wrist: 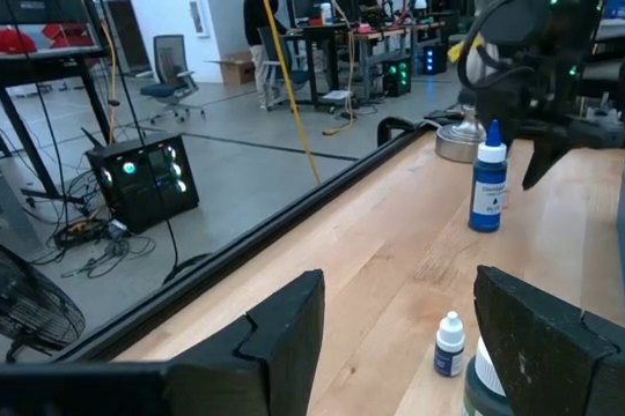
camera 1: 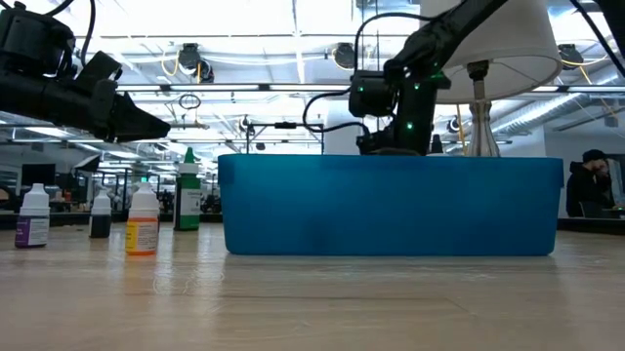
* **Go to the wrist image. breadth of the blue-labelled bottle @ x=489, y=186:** 3.2 centimeters.
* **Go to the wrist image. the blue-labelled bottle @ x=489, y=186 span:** 11.7 centimeters.
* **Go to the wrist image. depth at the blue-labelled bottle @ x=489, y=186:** 38.6 centimeters.
